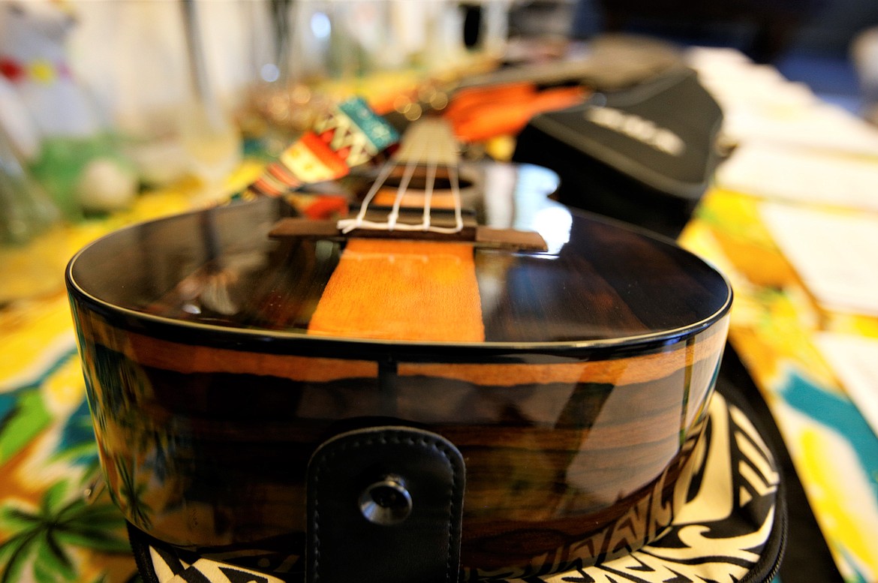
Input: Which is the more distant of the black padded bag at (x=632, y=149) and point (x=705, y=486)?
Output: black padded bag at (x=632, y=149)
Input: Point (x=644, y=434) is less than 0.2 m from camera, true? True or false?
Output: false
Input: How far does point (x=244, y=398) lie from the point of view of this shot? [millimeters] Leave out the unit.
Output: 234
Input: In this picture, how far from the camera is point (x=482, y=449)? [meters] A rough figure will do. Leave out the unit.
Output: 0.24
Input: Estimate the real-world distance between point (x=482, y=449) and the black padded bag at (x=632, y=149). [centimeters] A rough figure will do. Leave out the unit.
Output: 37
